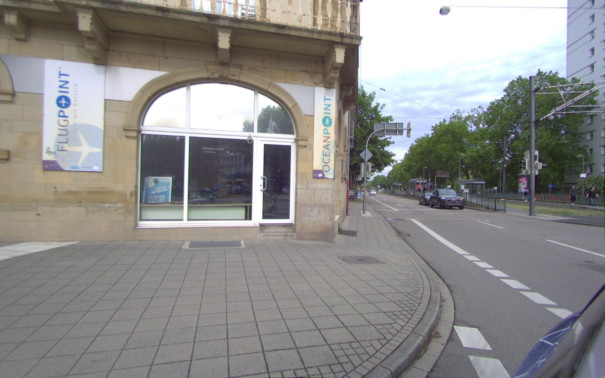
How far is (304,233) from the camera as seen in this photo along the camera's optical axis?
7757 mm

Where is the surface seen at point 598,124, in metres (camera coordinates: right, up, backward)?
(49.48, 9.67, -51.53)

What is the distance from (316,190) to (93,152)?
199 inches

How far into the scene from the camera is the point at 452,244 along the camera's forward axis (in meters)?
9.16

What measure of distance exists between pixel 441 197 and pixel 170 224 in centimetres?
2301

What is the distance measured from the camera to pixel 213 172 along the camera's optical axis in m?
12.4

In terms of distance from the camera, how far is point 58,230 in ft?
21.4

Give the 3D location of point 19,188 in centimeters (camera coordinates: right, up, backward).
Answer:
(-567, -6, -637)

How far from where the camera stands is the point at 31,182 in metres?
6.41

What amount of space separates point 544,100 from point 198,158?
190ft

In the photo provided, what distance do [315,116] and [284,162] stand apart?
1.36 meters

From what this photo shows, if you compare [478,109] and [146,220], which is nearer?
[146,220]

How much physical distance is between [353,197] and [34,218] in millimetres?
37907

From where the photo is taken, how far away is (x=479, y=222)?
14.6m

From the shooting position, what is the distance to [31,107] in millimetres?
6411

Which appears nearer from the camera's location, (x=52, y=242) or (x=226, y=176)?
(x=52, y=242)

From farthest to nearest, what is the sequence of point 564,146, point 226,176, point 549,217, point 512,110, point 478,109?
point 478,109, point 512,110, point 564,146, point 549,217, point 226,176

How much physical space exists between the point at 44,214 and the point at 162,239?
2.34 meters

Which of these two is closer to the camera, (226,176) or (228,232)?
(228,232)

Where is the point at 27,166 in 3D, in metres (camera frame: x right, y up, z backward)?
(-5.54, 0.36, -6.39)

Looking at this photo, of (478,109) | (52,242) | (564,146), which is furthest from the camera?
(478,109)

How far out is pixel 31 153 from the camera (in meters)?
6.42

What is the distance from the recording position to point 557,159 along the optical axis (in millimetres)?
51955
